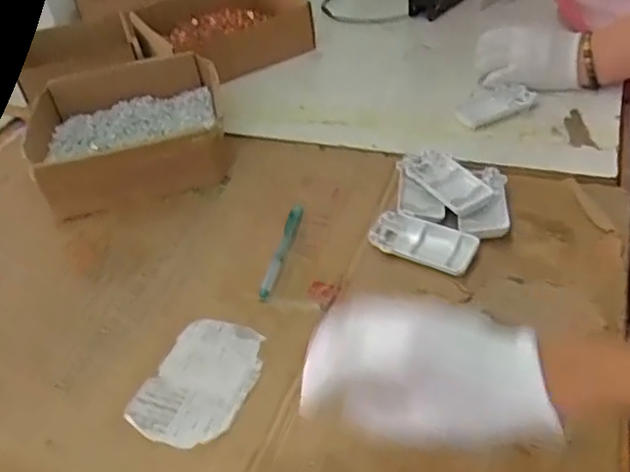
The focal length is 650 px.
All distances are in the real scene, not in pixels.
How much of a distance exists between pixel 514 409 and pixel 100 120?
24.18 inches

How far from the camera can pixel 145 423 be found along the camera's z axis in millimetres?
490

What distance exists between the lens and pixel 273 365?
51.3cm

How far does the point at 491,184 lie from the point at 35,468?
46.3 centimetres

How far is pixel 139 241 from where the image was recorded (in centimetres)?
65.2

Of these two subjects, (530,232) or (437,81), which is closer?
(530,232)

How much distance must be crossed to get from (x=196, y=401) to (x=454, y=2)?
69.1cm

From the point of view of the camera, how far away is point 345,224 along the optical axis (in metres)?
0.63

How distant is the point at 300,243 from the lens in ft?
2.04

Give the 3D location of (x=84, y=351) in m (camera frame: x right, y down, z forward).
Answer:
(-0.195, 0.097, 0.552)

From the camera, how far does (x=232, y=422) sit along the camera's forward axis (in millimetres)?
481

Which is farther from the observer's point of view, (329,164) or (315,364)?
(329,164)

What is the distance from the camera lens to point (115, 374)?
0.53 m

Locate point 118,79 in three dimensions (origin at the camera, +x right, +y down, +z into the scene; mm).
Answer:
(-241, -193, 799)

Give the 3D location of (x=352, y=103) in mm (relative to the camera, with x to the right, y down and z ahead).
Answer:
(44, -157, 770)

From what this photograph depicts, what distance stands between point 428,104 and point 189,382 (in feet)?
1.38

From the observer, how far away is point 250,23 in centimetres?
91.1

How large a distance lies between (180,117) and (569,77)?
452 millimetres

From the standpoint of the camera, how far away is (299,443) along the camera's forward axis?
458 mm

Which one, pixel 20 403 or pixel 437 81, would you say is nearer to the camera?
pixel 20 403

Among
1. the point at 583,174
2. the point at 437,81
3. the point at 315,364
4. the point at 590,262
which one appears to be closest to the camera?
the point at 315,364

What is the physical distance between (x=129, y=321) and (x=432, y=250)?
276mm

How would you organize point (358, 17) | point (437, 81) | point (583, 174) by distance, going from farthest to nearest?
point (358, 17)
point (437, 81)
point (583, 174)
